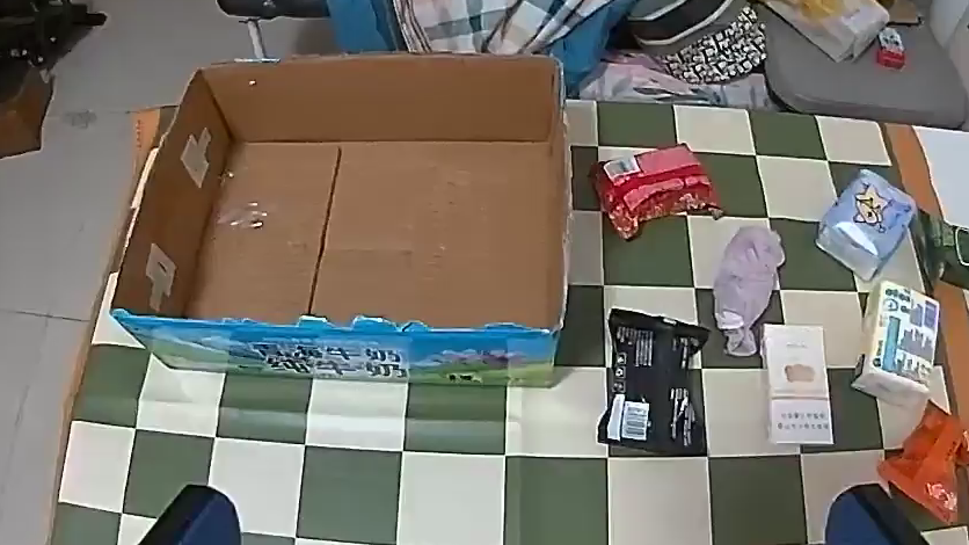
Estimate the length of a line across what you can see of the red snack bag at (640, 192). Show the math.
Real span ≈ 10.0 cm
Opposite edges: (600, 203), (707, 175)
Span in the image = √((707 − 600)² + (203 − 175)²) = 111 px
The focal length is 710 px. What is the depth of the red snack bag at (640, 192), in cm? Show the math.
Depth = focal length × real span ÷ span in the image = 710 × 10.0 ÷ 111 = 64.0 cm
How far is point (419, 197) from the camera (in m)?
0.62
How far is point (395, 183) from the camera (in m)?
0.63
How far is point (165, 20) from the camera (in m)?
1.76
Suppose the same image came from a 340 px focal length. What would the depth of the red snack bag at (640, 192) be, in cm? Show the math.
Depth = focal length × real span ÷ span in the image = 340 × 10.0 ÷ 111 = 30.6 cm
